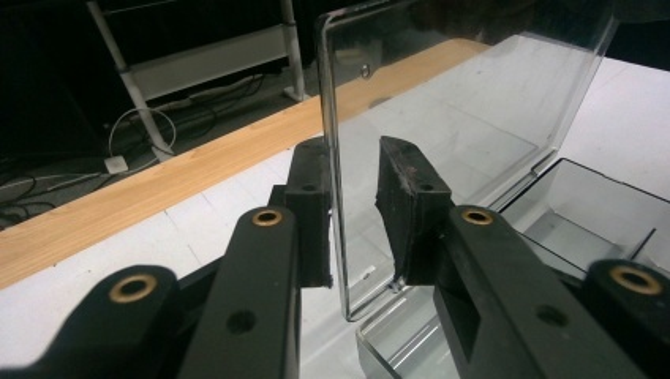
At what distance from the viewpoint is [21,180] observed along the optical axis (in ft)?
4.712

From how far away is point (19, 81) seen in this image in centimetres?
117.6

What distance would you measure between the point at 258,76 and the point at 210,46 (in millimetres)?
574

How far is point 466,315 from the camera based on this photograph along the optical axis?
0.075m

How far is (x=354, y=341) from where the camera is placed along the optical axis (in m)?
0.188

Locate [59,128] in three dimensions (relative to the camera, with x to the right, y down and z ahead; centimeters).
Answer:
(-107.2, -24.4, 130.5)

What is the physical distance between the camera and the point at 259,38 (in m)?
1.603

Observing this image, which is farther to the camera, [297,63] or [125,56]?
[297,63]

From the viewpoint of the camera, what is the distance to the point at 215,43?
4.879 ft

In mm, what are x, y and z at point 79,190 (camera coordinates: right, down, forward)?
(-1045, -6, 1375)

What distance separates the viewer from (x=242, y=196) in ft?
0.924

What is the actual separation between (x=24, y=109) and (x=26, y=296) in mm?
1443

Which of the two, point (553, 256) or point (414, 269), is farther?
point (553, 256)

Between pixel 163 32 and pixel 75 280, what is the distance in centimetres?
142.6

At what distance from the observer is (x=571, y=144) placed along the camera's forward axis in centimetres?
31.2

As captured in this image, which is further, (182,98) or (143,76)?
(182,98)

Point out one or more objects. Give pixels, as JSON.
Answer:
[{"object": "clear lid", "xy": [457, 111]}]

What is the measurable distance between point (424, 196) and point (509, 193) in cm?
16.2
